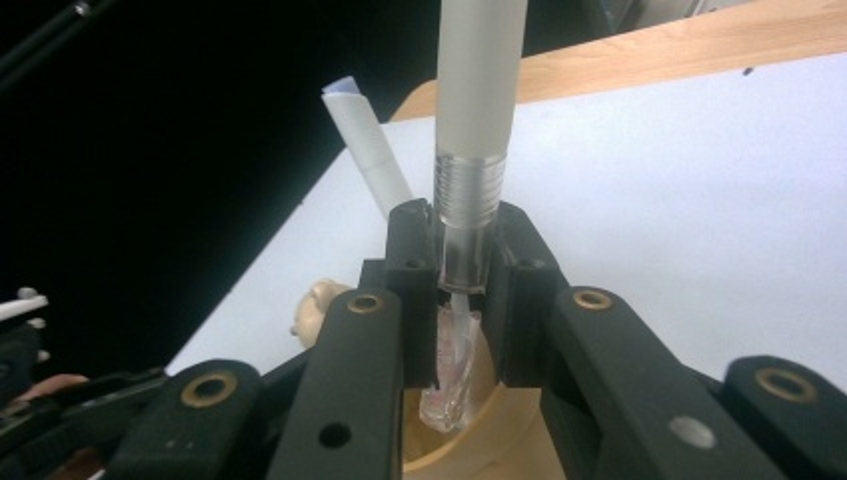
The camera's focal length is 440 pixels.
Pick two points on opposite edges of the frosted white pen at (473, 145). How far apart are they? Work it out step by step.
Physical size ≈ 1.4 cm
Edge pixels: (436, 142), (506, 148)
Size in the image = √((506 - 436)² + (148 - 142)²) = 70 px
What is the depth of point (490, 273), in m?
0.095
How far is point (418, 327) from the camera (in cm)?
8.4
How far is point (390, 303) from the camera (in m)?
0.075
